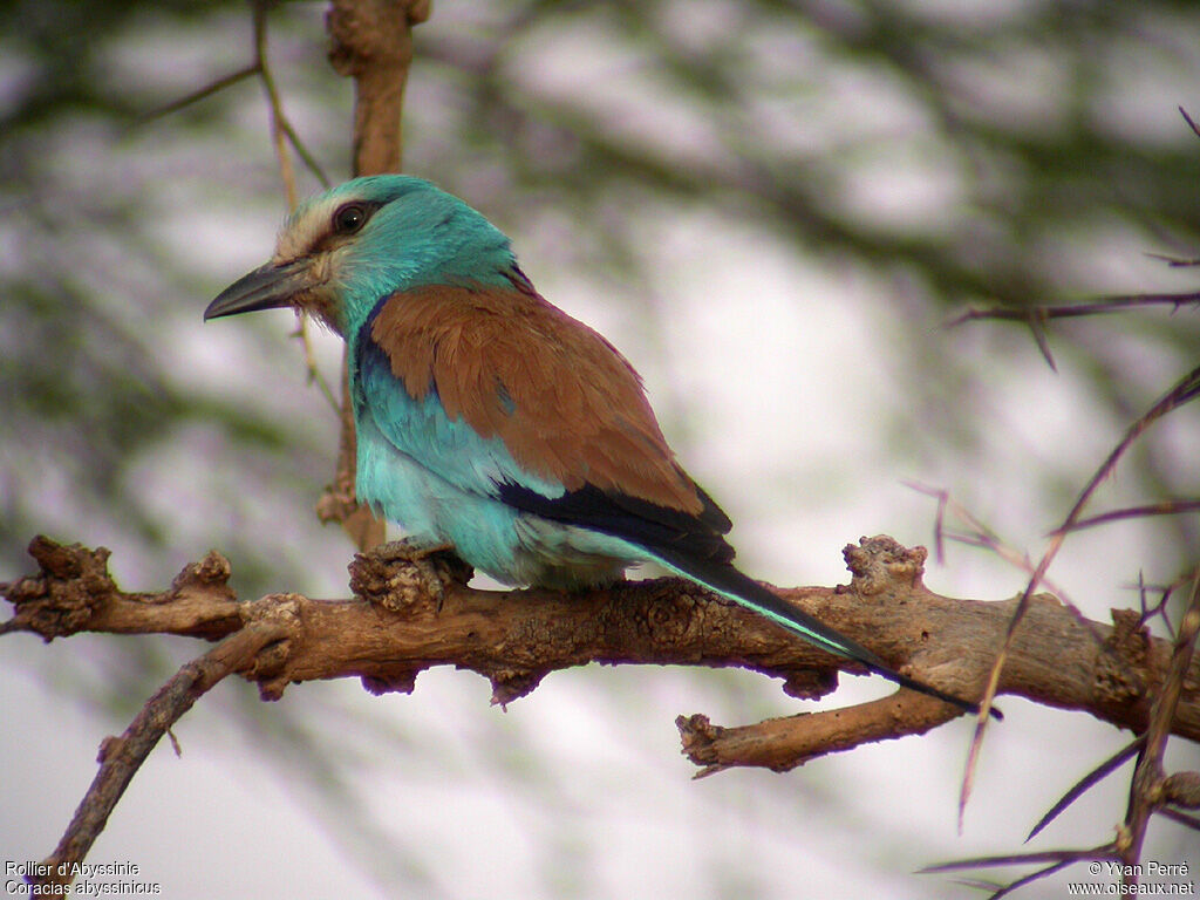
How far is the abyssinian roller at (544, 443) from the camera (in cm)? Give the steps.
Edges: (406, 175), (933, 696)
Real size ≈ 20.6 cm
Size in pixels = √((933 - 406)² + (696 - 175)²) = 741 px
Focal length ≈ 21020 px
Distance = focal length · real size / size in pixels = 21020 · 20.6 / 741 = 584.4 cm
